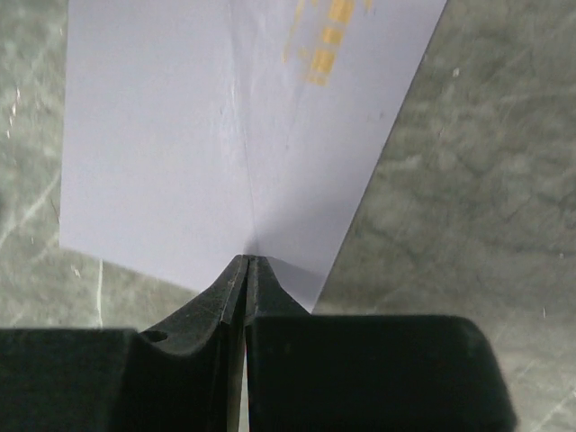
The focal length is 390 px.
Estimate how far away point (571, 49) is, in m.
0.111
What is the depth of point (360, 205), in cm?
14.0
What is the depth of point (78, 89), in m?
0.136
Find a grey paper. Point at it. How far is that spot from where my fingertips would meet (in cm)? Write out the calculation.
Where the fingertips would meet: pixel (250, 263), depth ~ 14.9 cm
Grey paper: pixel (235, 96), depth ~ 12.9 cm
Ahead = object depth - fingertip depth = 12.9 - 14.9 = -2.0 cm
Right of the fingertips ~ -0.4 cm
Down from the fingertips ~ -5.7 cm
Straight-line distance = sqrt(ahead**2 + right**2 + down**2) = sqrt((-2.0)**2 + (-0.4)**2 + (-5.7)**2) = 6.1 cm
